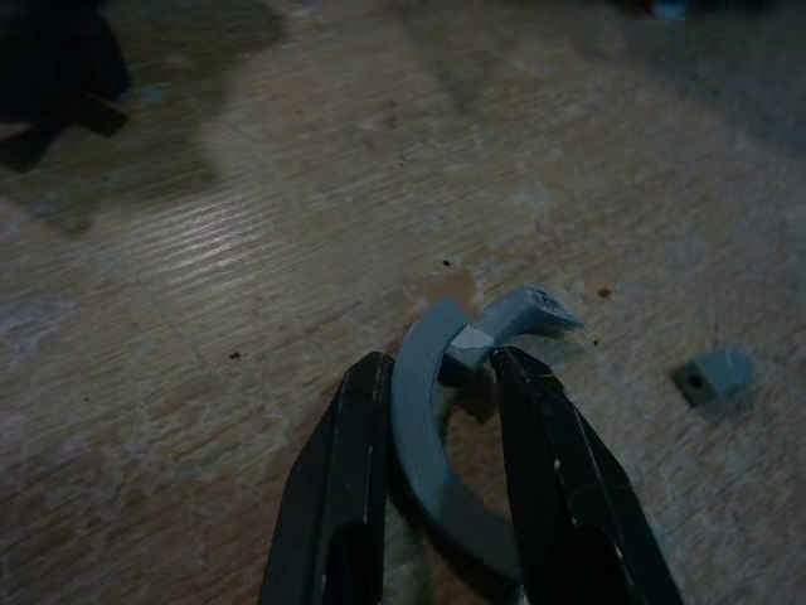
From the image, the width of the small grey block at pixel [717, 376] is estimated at 1.2 centimetres.
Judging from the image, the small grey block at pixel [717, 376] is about 1.8 centimetres long.
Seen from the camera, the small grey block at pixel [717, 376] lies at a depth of 12.3 centimetres.
